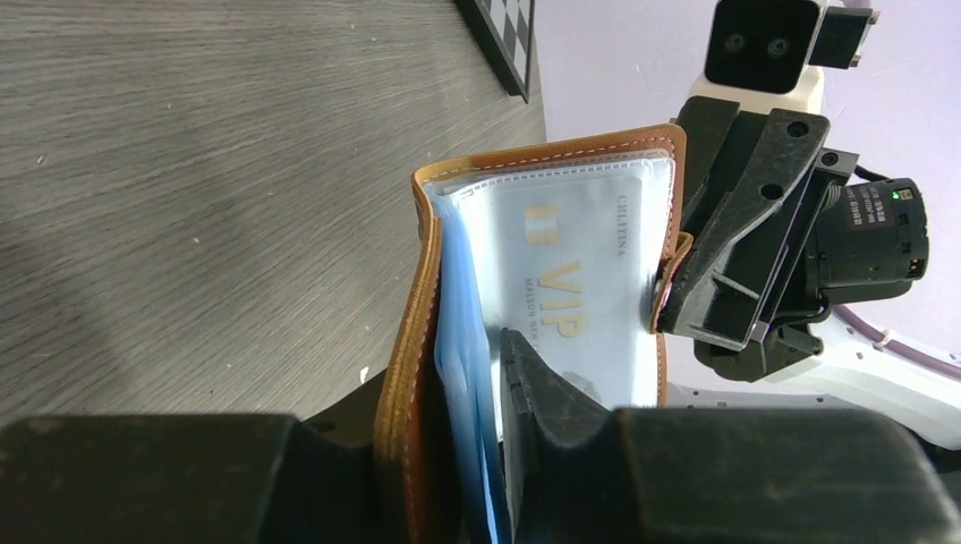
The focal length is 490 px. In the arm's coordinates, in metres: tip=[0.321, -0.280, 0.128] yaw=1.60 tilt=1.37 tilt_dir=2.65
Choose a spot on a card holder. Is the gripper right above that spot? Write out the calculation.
Card holder: pixel (435, 509)
Where the gripper would land: (470, 333)
Gap right in the image ≈ -0.065 m
Gap up in the image ≈ -0.029 m
Image right, in the arm's axes = (cos(yaw), sin(yaw)) = (cos(1.60), sin(1.60)) = (-0.029, 1.000)
Image up, in the arm's axes = (-sin(yaw), cos(yaw)) = (-1.000, -0.029)
Move = gap right · image right + gap up · image up = -0.065 · (-0.029, 1.000) + (-0.029) · (-1.000, -0.029) = (0.031, -0.064) m
Target = tip + move = (0.321, -0.280) + (0.031, -0.064) = (0.352, -0.344) m
Length of the move = √(0.031² + (-0.064)²) = 0.071 m
Lined up (within 0.02 m)? 0.071 ≥ 0.02, so no
